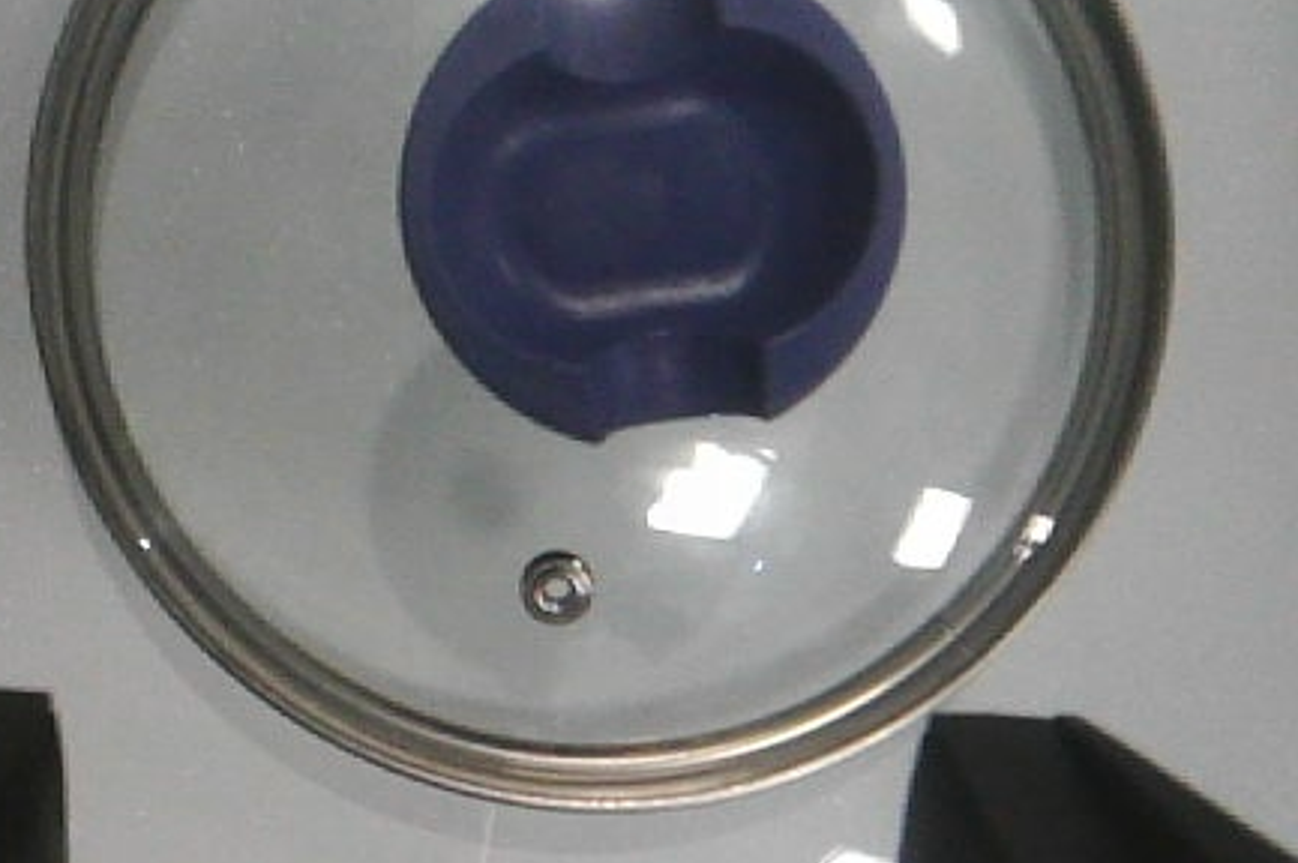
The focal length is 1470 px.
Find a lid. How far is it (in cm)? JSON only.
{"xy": [601, 235], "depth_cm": 18.4}
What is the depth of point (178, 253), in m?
0.230
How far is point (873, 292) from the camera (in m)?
0.177
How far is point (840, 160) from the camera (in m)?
0.180
